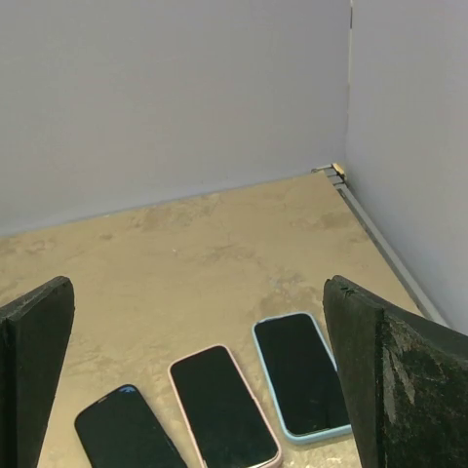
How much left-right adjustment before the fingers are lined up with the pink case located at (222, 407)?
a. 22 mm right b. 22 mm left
a.
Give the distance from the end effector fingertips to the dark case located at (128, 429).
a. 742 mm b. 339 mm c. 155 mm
b.
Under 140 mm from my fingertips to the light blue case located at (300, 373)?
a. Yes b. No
b.
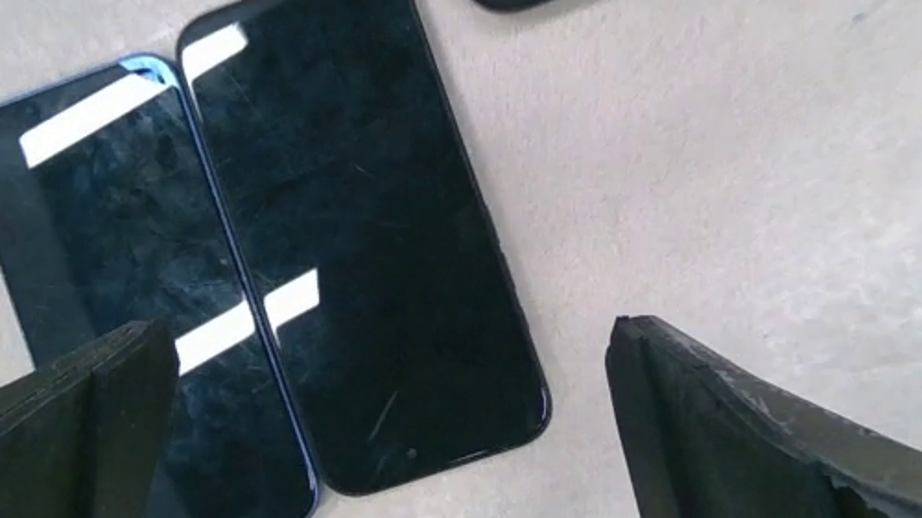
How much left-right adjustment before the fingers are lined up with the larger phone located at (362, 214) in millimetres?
13 mm left.
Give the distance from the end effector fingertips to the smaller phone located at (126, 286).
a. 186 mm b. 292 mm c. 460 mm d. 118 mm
d.
